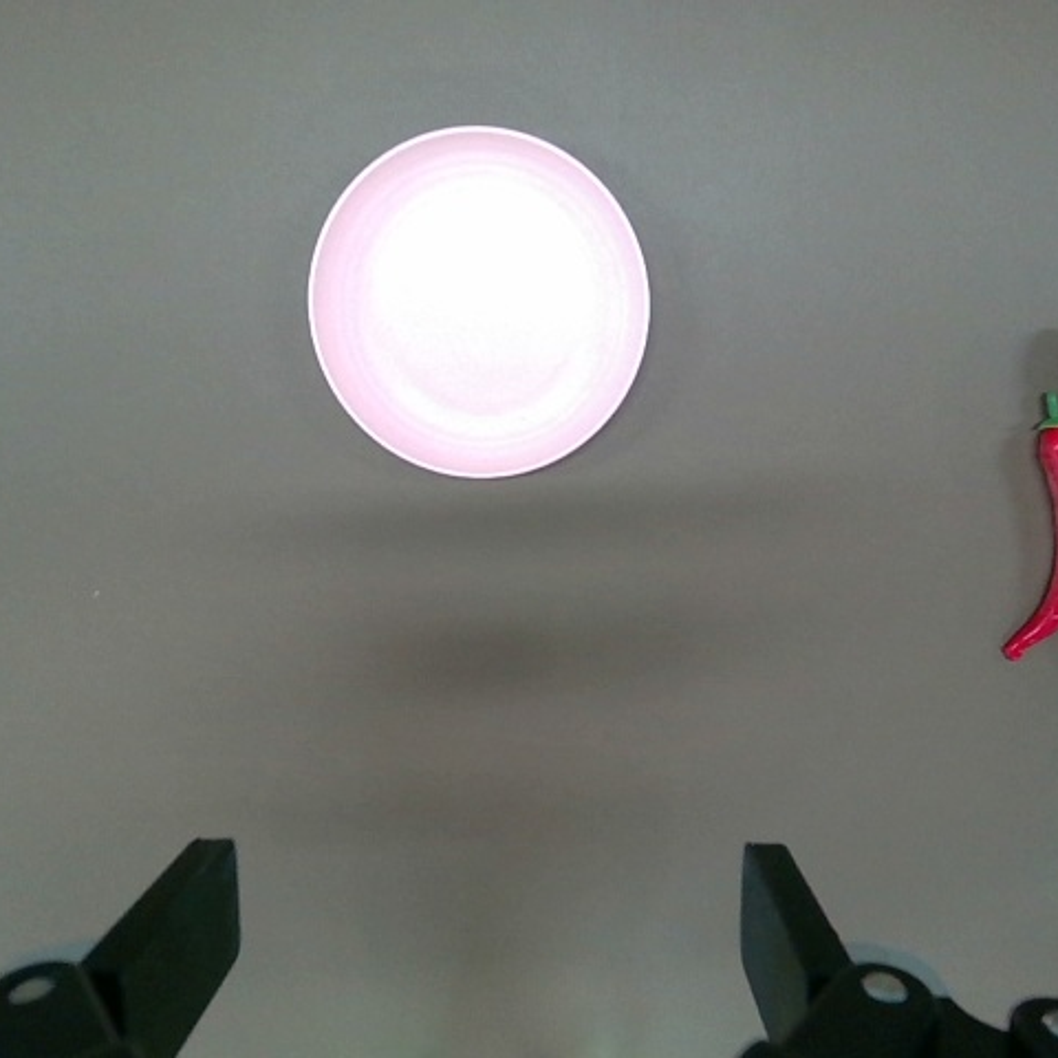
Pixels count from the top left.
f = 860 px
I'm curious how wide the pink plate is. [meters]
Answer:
0.195m
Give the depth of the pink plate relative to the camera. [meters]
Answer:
0.502m
